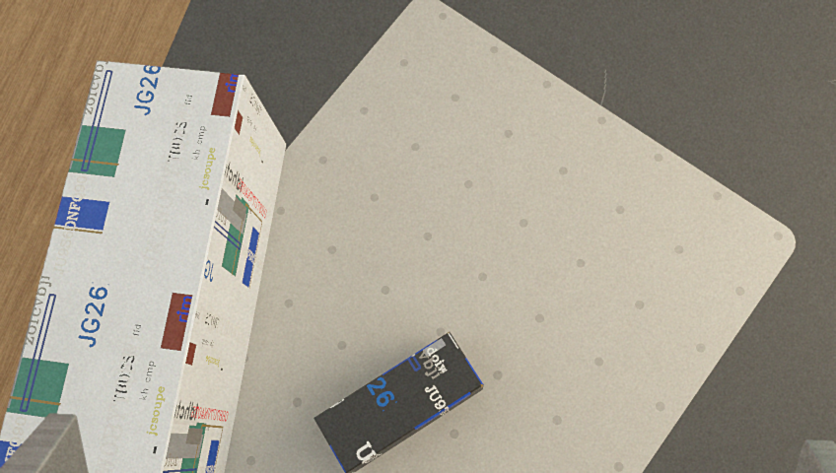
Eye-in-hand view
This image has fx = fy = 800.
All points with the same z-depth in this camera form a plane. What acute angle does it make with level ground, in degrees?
15
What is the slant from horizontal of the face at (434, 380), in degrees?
0
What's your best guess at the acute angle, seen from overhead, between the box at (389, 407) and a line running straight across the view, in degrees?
32
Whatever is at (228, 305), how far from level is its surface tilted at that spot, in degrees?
90
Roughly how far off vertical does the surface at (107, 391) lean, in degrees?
90
